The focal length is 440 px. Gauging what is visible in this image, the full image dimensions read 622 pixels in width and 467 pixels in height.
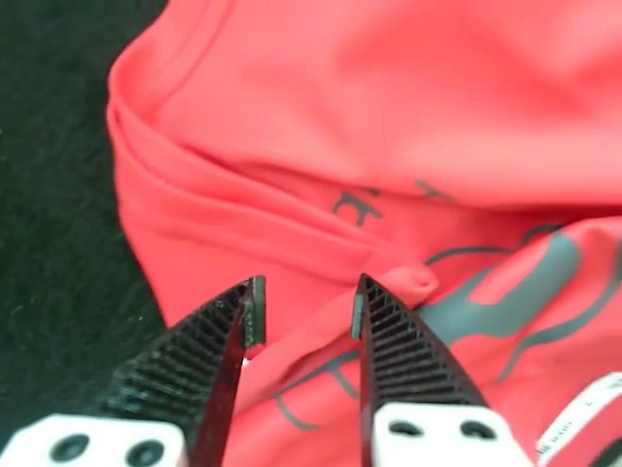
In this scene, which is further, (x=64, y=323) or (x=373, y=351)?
(x=64, y=323)

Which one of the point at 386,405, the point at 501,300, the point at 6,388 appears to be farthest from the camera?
the point at 6,388

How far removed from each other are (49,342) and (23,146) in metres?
0.08

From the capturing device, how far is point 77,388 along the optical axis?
18.5 centimetres

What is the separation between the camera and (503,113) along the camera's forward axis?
14.7 cm

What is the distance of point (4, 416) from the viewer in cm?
19.0

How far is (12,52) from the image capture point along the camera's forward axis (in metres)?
0.17

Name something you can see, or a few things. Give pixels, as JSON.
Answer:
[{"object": "red shirt", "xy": [389, 97]}]

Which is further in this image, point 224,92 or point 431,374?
point 224,92

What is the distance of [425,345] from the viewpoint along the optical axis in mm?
102

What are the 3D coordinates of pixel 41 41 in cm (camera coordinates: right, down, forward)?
(-10.5, -7.3, 17.0)

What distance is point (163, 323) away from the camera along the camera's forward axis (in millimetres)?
178

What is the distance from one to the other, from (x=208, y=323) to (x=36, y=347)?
122 millimetres

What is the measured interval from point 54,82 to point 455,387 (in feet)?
0.58

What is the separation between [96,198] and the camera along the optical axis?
0.17 meters

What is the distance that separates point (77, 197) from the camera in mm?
176

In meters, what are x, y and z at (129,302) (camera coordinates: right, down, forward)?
(-0.073, 0.029, 0.178)
